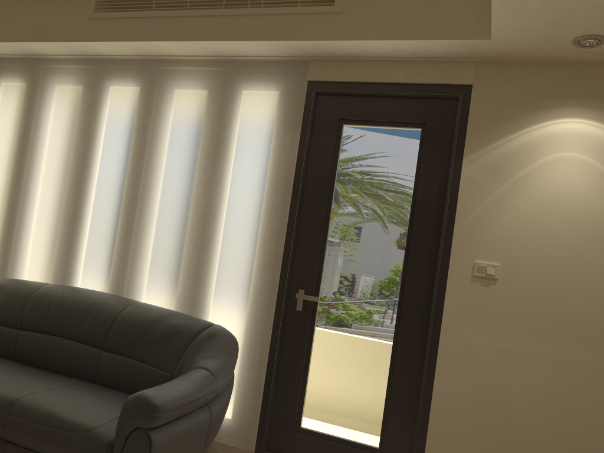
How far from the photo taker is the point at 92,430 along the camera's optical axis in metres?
2.45

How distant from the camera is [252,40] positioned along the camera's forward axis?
3169 millimetres

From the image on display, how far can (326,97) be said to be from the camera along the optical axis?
10.9 feet

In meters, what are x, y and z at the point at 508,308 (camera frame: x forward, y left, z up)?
(2.83, -1.12, -0.45)

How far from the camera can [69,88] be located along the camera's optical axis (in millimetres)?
3992

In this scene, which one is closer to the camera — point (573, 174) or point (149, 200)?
point (573, 174)

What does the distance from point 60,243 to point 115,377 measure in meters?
1.31

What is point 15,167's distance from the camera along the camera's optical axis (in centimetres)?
411

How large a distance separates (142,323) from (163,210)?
0.84 m

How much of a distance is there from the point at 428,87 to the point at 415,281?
1.15m

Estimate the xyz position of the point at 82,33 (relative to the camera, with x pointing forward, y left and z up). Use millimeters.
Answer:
(3628, 1524, 1336)

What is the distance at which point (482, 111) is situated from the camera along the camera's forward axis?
9.74 feet

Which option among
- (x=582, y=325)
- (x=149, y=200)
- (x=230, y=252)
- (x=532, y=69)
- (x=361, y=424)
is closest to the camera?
(x=582, y=325)

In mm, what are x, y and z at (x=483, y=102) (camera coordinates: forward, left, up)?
(2971, -1034, 702)

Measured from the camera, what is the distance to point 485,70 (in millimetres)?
2983

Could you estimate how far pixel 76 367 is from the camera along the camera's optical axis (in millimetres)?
3182

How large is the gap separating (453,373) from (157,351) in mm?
1686

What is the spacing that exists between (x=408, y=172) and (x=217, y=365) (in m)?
1.58

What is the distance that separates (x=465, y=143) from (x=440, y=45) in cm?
56

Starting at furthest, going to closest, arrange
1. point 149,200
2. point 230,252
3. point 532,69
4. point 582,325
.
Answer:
point 149,200, point 230,252, point 532,69, point 582,325

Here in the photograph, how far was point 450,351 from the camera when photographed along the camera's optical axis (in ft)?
9.55

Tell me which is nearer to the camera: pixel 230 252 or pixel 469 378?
pixel 469 378

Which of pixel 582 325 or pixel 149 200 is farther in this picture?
pixel 149 200
